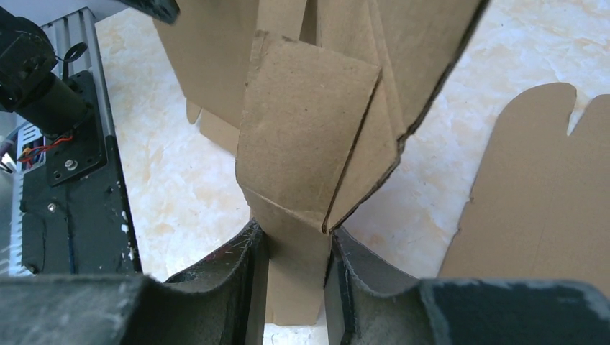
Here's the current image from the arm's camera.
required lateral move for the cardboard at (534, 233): right
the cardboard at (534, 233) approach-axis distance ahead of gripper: 4.4 centimetres
